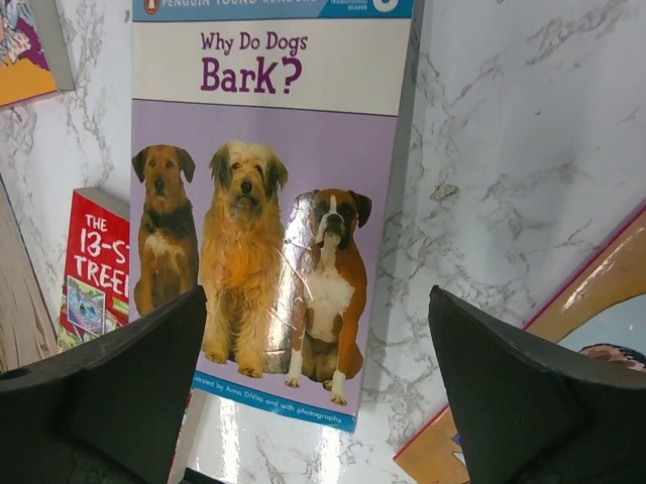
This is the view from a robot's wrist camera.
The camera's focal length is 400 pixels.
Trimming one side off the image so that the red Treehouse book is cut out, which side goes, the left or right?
left
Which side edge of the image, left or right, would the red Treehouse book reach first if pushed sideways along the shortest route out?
left
